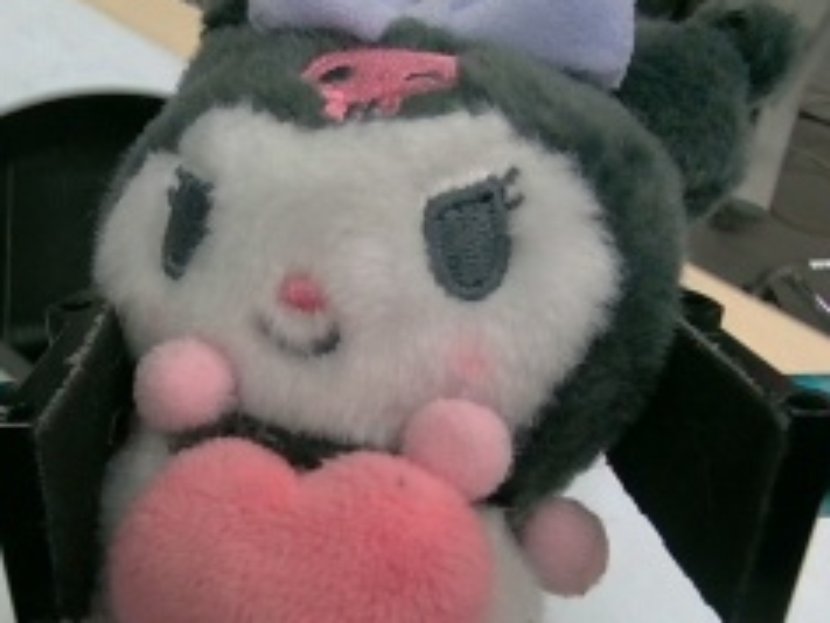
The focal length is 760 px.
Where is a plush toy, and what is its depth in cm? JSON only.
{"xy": [422, 173], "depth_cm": 8.1}
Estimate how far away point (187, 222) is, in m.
0.087
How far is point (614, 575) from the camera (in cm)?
26.3
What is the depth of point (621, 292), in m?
0.081
